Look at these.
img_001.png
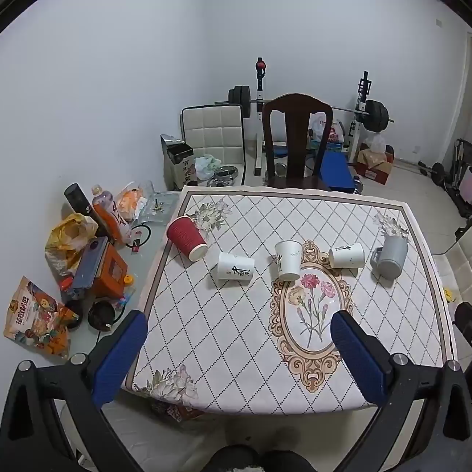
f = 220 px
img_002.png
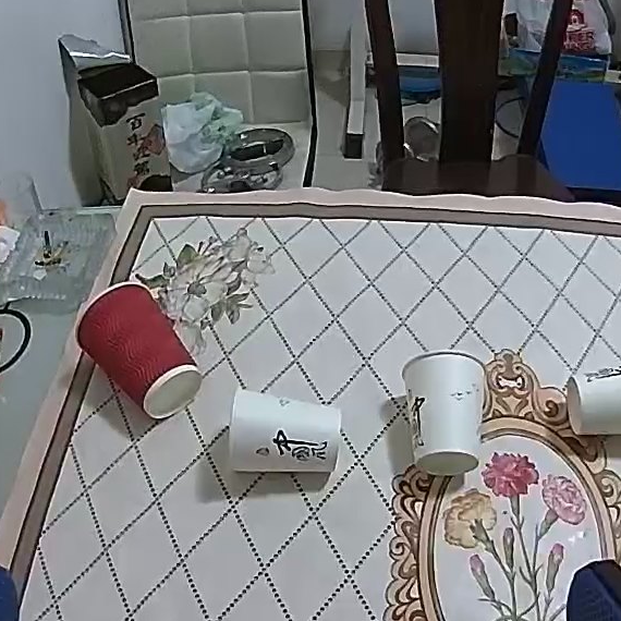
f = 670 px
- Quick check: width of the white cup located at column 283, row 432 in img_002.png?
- Roughly 6.1 cm.
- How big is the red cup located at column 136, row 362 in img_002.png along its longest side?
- 12.9 cm or so.
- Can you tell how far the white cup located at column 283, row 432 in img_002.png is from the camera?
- It's 53.1 cm away.
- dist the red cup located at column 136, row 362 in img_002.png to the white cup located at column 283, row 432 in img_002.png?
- Approximately 15.2 cm.
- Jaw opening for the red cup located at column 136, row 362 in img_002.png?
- About 7.7 cm across.
